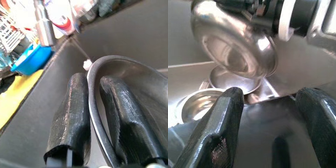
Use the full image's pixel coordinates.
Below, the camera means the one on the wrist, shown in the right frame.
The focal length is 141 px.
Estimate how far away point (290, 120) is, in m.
0.129
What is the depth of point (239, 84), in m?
0.491
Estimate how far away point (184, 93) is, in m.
0.420
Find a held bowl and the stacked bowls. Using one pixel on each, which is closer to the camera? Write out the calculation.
Held bowl: at (236, 52), depth ≈ 21.7 cm
Stacked bowls: at (201, 103), depth ≈ 39.3 cm
Comparison: 21.7 < 39.3
Closer: held bowl
